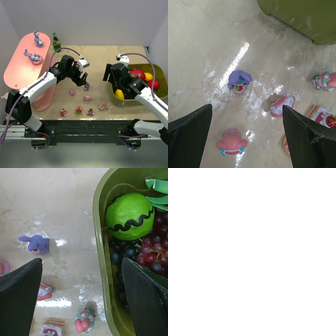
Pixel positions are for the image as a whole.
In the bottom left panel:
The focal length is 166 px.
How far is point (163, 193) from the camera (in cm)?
29.2
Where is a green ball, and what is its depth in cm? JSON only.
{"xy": [130, 216], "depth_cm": 25.1}
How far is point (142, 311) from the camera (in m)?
0.097
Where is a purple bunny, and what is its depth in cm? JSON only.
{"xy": [35, 243], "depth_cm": 34.2}
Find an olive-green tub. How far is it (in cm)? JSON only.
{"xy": [100, 222], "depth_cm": 23.0}
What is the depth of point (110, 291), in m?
0.233
